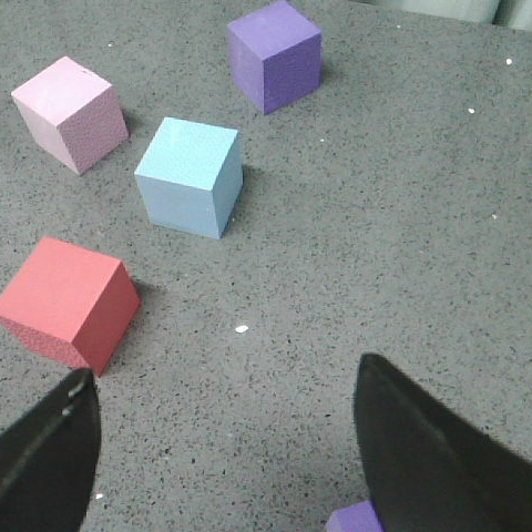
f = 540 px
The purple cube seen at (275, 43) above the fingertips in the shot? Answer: Yes.
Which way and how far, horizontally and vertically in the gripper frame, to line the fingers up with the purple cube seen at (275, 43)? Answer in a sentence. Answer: Move the gripper 3.9 cm to the right and 7.4 cm up.
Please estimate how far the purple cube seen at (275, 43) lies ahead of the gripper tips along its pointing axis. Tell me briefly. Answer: About 39.2 cm.
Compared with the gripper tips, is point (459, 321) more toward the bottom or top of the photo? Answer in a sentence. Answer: Point (459, 321) is nearer the top of the photo than the gripper tips.
